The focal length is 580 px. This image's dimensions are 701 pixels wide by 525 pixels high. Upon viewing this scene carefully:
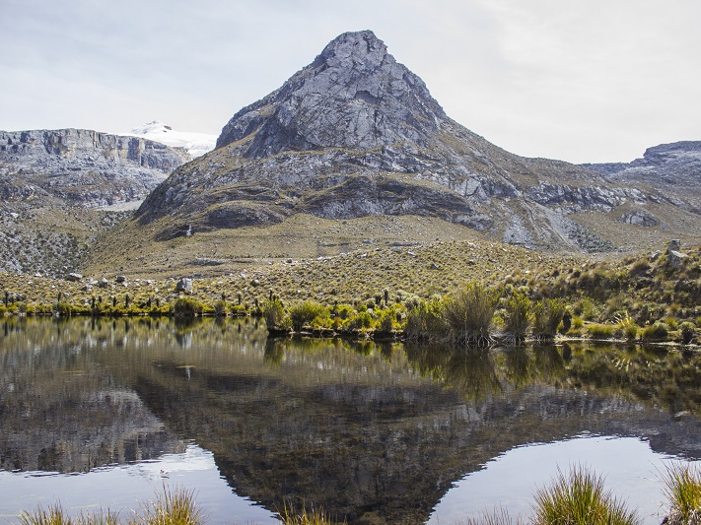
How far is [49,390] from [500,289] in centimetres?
2848

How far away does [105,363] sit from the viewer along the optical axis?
22728 mm

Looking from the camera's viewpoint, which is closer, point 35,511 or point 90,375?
point 35,511

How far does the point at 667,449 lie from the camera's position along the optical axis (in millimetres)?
10133

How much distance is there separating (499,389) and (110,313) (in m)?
47.4

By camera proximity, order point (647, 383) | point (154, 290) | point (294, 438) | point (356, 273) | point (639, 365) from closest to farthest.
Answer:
point (294, 438)
point (647, 383)
point (639, 365)
point (356, 273)
point (154, 290)

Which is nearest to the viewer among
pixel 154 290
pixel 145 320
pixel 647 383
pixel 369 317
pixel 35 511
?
pixel 35 511

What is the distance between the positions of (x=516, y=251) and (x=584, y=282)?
74.4ft

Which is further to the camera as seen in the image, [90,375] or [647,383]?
[90,375]

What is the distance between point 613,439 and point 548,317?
61.7ft

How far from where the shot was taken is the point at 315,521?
20.2ft

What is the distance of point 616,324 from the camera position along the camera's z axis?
29838mm

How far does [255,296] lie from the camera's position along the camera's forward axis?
59838mm

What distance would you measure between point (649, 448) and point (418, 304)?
24508 millimetres

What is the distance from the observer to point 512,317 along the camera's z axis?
28682 mm

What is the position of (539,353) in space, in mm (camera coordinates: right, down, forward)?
(7904, 3790, 24197)

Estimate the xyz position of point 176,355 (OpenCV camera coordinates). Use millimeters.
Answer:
(-7582, 4055, 25379)

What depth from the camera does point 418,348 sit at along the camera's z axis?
27.6m

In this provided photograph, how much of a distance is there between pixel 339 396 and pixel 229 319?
35.4 m

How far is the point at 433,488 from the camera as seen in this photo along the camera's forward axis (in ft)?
28.1

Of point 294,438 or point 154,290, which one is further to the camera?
point 154,290

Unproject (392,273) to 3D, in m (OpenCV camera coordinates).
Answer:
(4.03, 1.04, 55.08)

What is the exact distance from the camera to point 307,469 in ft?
30.7
